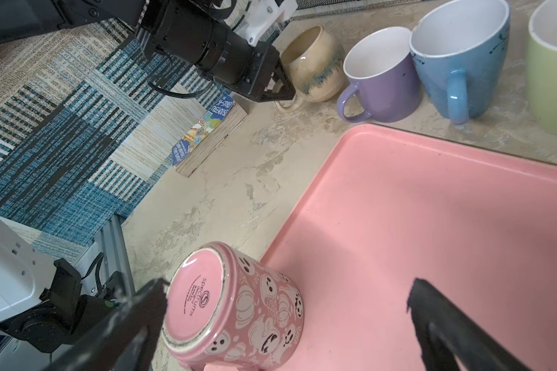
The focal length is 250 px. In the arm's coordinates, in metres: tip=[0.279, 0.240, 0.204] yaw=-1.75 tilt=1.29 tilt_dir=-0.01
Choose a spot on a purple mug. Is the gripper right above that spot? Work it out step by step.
Purple mug: at (380, 81)
Going straight down, the gripper lands at: (398, 359)
Gap right in the image ≈ 0.070 m (as if seen from straight overhead; perspective puts the point's pixel left of the landing spot)
Gap up in the image ≈ 0.232 m
Image right, in the arm's axes = (cos(yaw), sin(yaw)) = (cos(-1.75), sin(-1.75)) = (-0.178, -0.984)
Image up, in the arm's axes = (-sin(yaw), cos(yaw)) = (0.984, -0.178)
Move = gap right * image right + gap up * image up = 0.070 * (-0.178, -0.984) + 0.232 * (0.984, -0.178) = (0.216, -0.110) m
New position = tip + move = (0.279, 0.240) + (0.216, -0.110) = (0.495, 0.130) m
Length of the move = sqrt(0.216^2 + (-0.110)^2) = 0.242 m
Lined up (within 0.02 m)? 0.242 >= 0.02, so no
